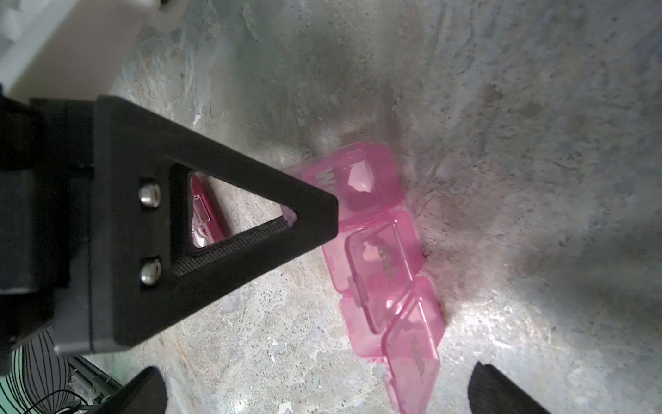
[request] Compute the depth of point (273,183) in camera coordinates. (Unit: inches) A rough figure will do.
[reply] 4 in
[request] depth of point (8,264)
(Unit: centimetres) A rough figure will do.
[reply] 7 cm
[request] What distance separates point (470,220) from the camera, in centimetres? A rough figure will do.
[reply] 13 cm
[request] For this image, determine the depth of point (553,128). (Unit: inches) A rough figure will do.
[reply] 4 in
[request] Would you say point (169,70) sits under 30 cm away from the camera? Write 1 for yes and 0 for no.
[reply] 1
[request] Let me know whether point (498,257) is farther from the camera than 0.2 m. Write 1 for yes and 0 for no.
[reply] 0
